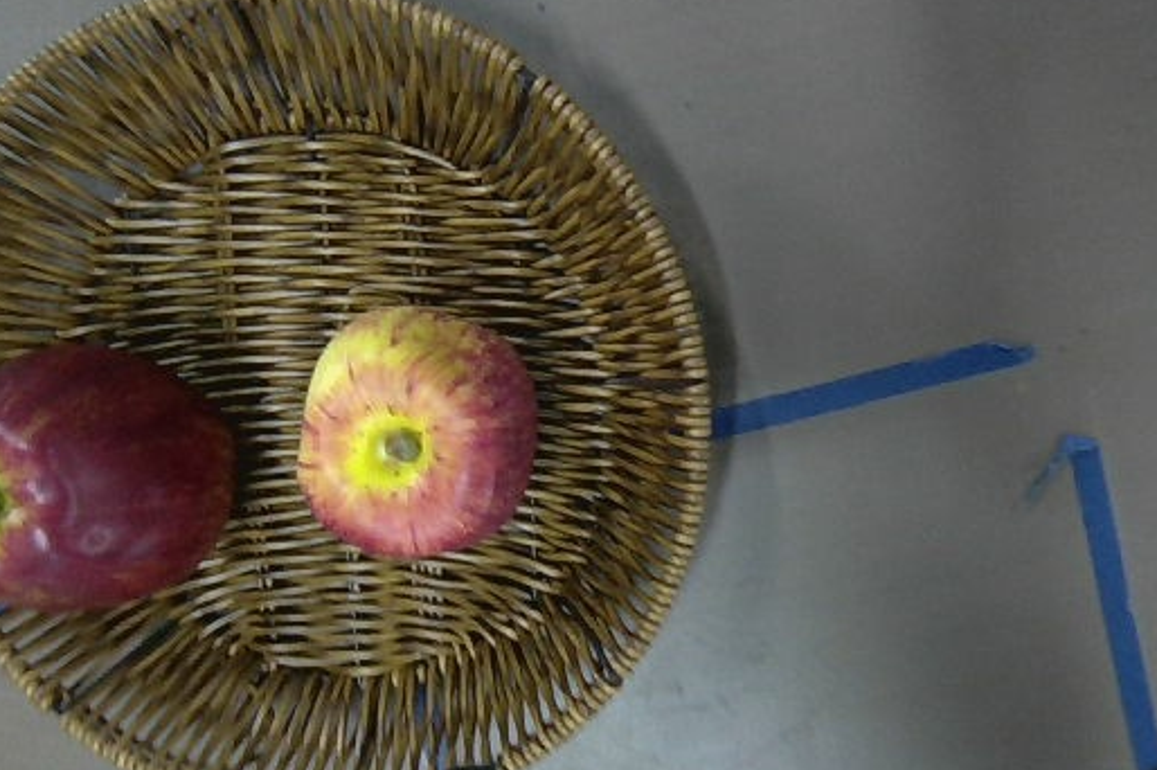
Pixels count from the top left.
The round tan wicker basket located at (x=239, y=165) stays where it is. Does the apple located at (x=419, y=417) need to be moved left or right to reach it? Left.
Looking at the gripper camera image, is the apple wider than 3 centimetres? Yes.
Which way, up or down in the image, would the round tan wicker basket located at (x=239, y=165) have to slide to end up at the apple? Down.
